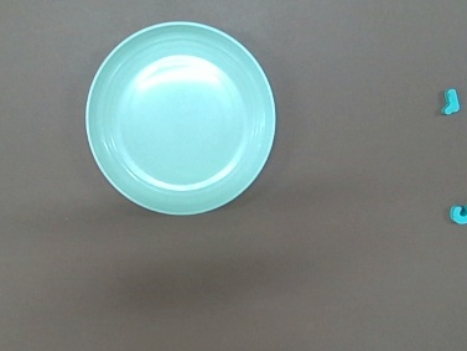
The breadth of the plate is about 7.7 inches.
